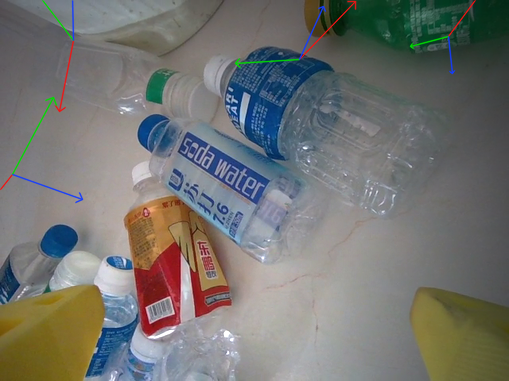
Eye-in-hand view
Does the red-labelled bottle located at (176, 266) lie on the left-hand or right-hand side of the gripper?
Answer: Left
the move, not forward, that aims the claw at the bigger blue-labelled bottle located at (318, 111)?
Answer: Right by 3.2 cm, then up by 3.6 cm
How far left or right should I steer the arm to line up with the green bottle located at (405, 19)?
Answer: Right by 7.7 cm
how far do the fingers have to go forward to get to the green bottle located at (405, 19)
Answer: 11.5 cm
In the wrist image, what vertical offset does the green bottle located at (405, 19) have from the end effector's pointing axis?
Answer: Up by 8.0 cm
